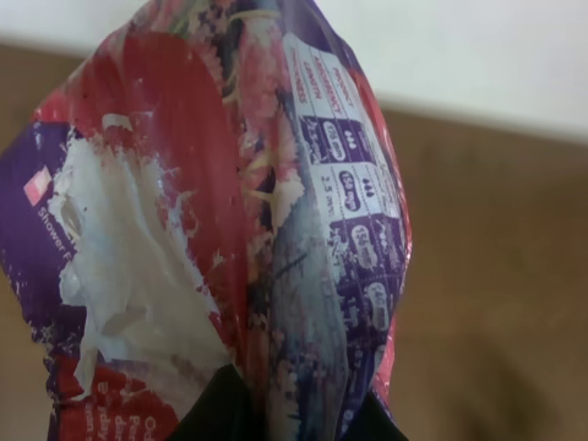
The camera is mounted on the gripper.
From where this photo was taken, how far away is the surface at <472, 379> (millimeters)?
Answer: About 509mm.
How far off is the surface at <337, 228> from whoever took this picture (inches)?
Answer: Depth: 2.6in.
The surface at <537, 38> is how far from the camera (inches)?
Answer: 20.0in.
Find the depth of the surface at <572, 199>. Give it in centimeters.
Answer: 68.4cm.
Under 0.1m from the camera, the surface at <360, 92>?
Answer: yes
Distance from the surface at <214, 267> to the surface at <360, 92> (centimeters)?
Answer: Estimated: 4.5cm.
